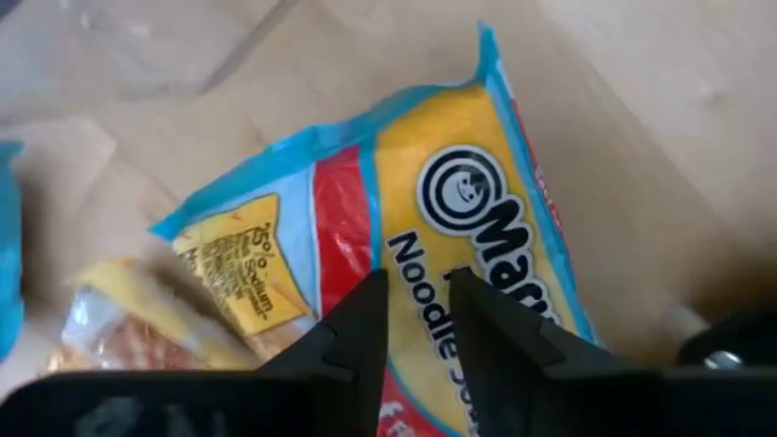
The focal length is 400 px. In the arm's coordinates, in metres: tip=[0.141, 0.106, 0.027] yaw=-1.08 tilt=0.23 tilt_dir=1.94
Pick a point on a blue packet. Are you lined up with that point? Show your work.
Blue packet: pixel (474, 230)
Spot straight below the gripper: (424, 284)
Gap right in the image: about 0.012 m
Gap up in the image: about 0.018 m
Image right, in the arm's axes = (cos(yaw), sin(yaw)) = (cos(-1.08), sin(-1.08)) = (0.471, -0.882)
Image up, in the arm's axes = (-sin(yaw), cos(yaw)) = (0.882, 0.471)
Move = gap right * image right + gap up * image up = 0.012 * (0.471, -0.882) + 0.018 * (0.882, 0.471) = (0.022, -0.002) m
New position = tip + move = (0.141, 0.106) + (0.022, -0.002) = (0.163, 0.104) m
Length of the move = sqrt(0.022^2 + (-0.002)^2) = 0.022 m
Lined up (within 0.02 m)? 0.022 >= 0.02, so no
